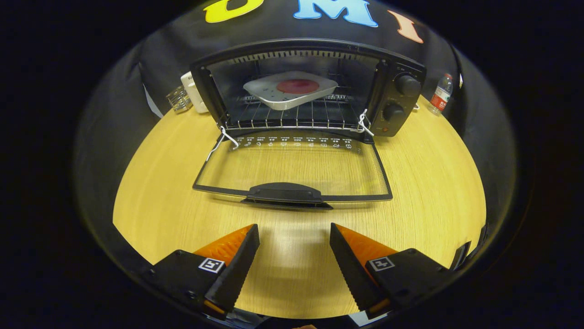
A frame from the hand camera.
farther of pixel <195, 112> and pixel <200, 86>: pixel <195, 112>
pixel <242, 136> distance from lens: 27.4 cm
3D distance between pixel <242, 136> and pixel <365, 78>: 25.4 cm
